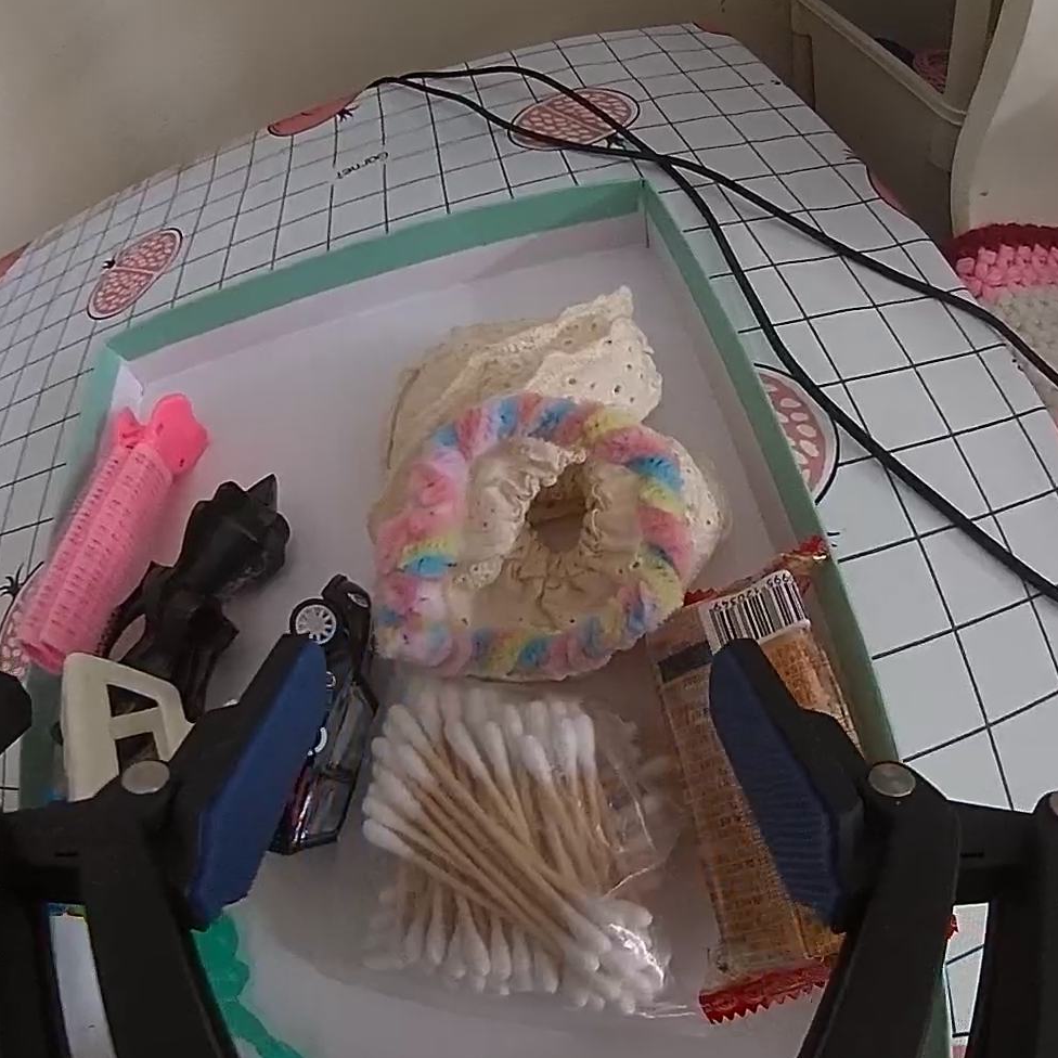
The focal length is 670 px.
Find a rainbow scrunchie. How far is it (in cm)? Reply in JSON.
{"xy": [418, 541], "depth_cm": 12.1}
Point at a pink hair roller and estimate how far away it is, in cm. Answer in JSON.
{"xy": [87, 575], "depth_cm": 16.7}
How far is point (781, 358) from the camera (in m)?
0.205
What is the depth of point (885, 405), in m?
0.189
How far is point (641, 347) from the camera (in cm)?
16.1
